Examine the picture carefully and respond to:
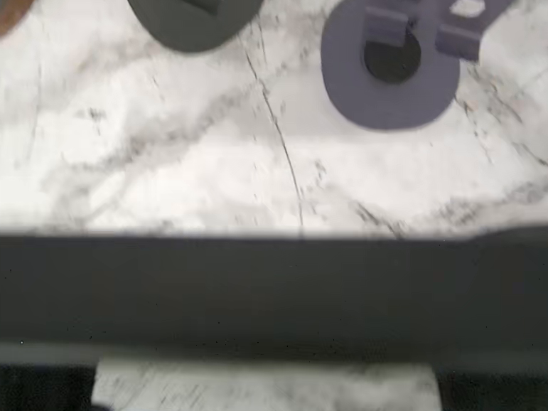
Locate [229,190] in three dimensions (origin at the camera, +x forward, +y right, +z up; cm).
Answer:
(28.1, -2.7, 1.0)

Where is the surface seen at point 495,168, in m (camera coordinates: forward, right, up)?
(0.286, 0.130, 0.022)

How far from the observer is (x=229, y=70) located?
0.903 feet

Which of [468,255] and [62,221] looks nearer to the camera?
[468,255]

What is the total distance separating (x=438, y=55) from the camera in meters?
0.277

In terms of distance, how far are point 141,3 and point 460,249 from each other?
270mm

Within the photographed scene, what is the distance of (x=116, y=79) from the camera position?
0.895ft

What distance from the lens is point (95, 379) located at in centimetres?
7.6

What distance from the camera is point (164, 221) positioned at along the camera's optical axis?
281 mm

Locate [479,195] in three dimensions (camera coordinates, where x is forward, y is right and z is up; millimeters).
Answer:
(287, 119, 8)

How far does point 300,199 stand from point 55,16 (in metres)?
0.179

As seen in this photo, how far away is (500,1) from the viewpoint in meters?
0.199

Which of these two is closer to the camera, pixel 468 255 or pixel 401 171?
pixel 468 255

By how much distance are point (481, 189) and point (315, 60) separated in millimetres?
120

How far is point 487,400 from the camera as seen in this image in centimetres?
7.4

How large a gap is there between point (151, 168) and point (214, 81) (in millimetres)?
61

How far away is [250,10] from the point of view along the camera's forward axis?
10.69 inches

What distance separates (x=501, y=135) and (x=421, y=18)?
99 millimetres

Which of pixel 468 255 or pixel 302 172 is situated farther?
pixel 302 172

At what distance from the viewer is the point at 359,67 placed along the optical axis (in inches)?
10.89

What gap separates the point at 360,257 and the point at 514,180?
10.87 inches
